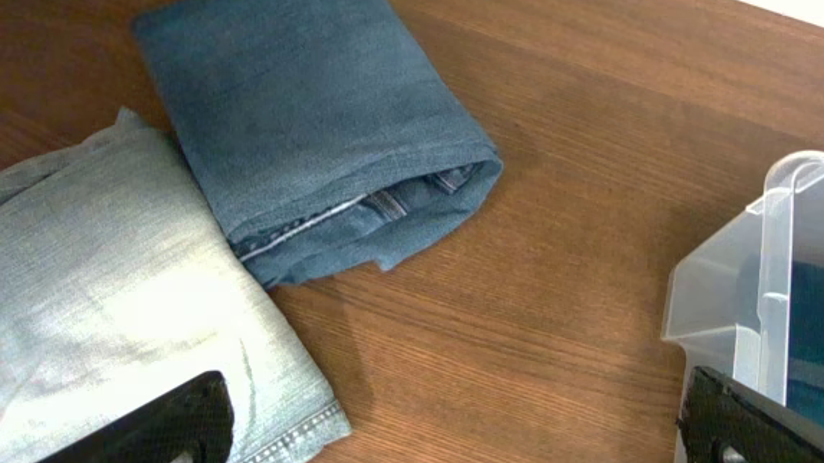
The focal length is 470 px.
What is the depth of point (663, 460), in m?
0.312
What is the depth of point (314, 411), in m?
0.288
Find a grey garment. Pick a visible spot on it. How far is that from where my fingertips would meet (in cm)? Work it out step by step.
Where the fingertips would meet: pixel (457, 395), depth ≈ 9.5 cm
Grey garment: pixel (347, 164), depth ≈ 29.6 cm
Ahead = object depth - fingertip depth = 29.6 - 9.5 = 20.1 cm
Right of the fingertips ≈ -7.2 cm
Down from the fingertips ≈ -7.5 cm
Total distance = sqrt(ahead^2 + right^2 + down^2) = sqrt(20.1^2 + (-7.2)^2 + (-7.5)^2) = 22.6 cm
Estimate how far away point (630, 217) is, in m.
0.376
